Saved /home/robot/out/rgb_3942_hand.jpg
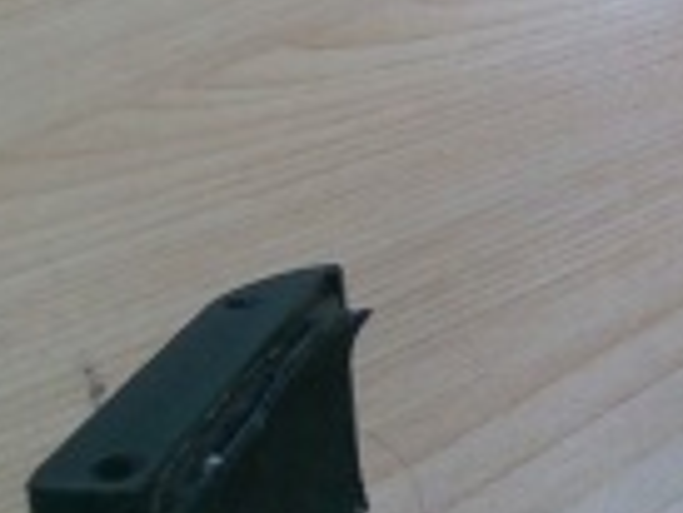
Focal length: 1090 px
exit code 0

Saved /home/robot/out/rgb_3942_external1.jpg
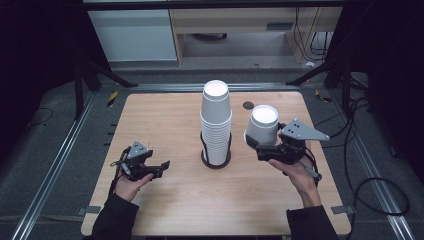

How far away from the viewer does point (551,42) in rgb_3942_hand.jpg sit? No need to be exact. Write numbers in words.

two hundred thirty-nine millimetres

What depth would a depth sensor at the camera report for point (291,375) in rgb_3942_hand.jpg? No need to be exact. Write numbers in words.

eighty-six millimetres

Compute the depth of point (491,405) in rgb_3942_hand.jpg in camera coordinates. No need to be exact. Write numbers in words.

one hundred eighty-nine millimetres

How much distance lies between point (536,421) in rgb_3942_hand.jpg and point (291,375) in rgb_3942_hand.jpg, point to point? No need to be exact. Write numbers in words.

one hundred eight millimetres

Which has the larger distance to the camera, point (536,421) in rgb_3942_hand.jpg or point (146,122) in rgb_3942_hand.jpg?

point (146,122) in rgb_3942_hand.jpg

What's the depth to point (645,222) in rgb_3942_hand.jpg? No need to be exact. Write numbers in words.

two hundred six millimetres

